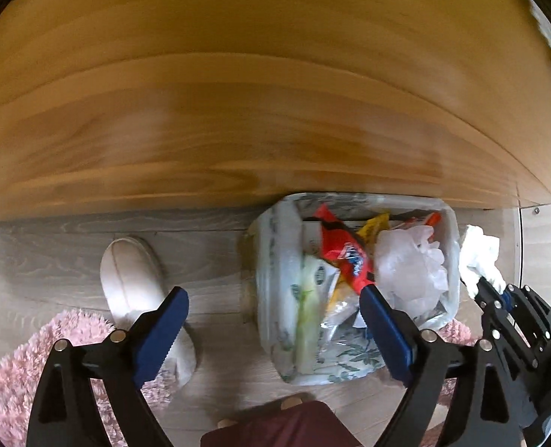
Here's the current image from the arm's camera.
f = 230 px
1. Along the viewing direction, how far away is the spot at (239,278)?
14.7 inches
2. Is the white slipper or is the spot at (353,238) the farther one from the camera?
the white slipper
